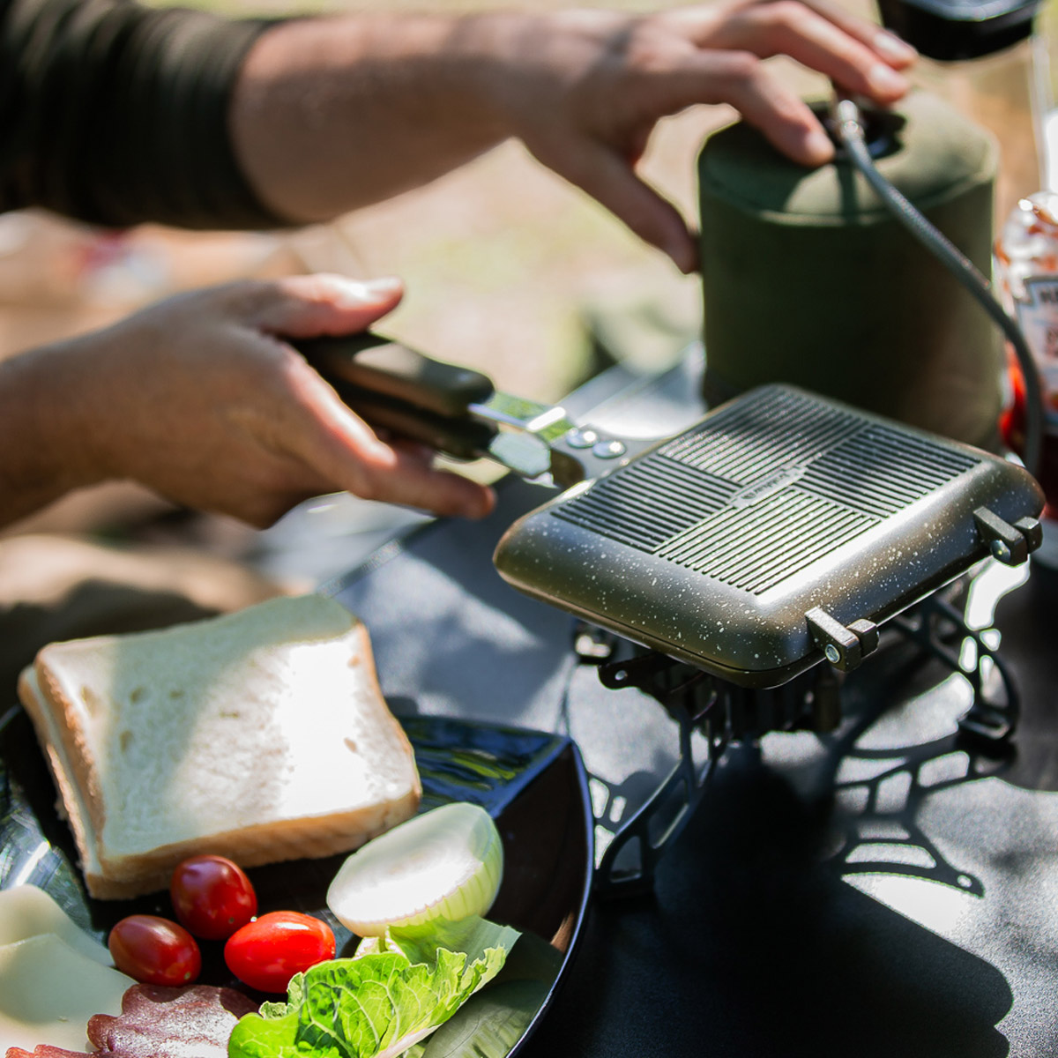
[INFO] the cherry tomato at x=277, y=949 width, estimated: 1.0 inches
[INFO] the slice of bread at x=219, y=741 z-depth: 26.6 inches
[INFO] the cherry tomato at x=277, y=949 major axis length: 1.4 inches
